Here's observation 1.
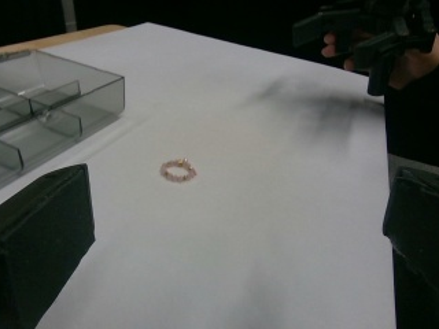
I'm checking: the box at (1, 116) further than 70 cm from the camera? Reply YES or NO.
NO
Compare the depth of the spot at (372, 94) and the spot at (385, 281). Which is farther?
The spot at (372, 94)
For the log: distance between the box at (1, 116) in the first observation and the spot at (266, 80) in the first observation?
34.6 cm
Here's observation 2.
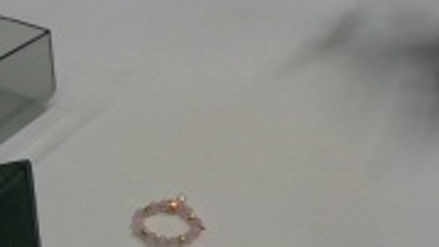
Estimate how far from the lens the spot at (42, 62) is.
26.8 cm
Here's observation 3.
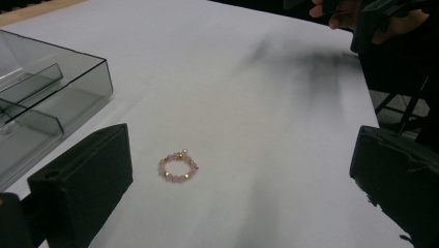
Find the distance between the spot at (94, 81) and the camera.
19.0 cm
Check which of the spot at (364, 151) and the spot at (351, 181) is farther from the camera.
The spot at (351, 181)
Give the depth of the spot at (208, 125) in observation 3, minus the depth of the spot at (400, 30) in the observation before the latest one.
-19.7 cm
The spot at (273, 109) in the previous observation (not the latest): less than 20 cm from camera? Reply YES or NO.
NO
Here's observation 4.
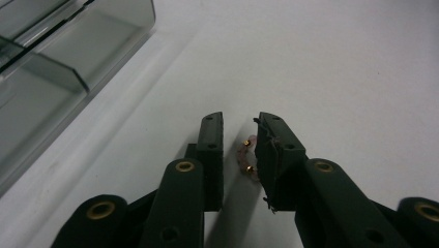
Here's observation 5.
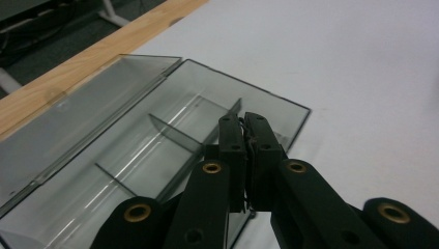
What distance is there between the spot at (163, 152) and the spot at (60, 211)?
9.0 cm
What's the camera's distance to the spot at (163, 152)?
20.1 cm
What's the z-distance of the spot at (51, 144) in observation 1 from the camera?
23.6 cm
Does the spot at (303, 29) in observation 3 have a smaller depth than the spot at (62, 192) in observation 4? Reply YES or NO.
NO
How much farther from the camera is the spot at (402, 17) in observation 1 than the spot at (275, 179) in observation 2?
5.1 cm
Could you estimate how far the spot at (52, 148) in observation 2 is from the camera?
26.5 cm
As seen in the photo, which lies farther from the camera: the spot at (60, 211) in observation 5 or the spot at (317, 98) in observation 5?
The spot at (317, 98) in observation 5
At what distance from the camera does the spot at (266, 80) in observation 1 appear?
46.0 cm
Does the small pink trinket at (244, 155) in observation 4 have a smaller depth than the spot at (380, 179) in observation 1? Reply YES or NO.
YES
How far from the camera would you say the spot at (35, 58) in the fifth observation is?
132.1 cm
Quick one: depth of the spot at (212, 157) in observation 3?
18.8 cm
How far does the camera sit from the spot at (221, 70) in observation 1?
46.8 cm
